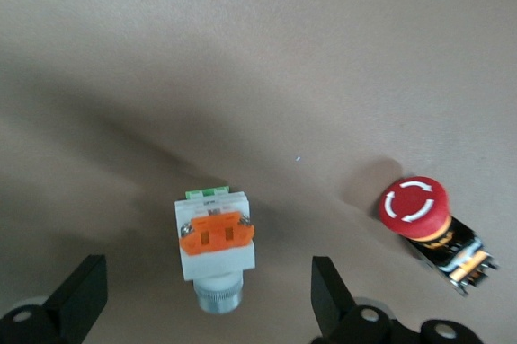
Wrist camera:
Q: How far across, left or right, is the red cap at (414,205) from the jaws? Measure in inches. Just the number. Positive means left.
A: -4.4
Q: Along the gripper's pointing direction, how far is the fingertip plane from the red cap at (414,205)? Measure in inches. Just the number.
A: 1.2
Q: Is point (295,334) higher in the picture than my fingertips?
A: no
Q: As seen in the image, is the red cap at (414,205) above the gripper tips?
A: yes
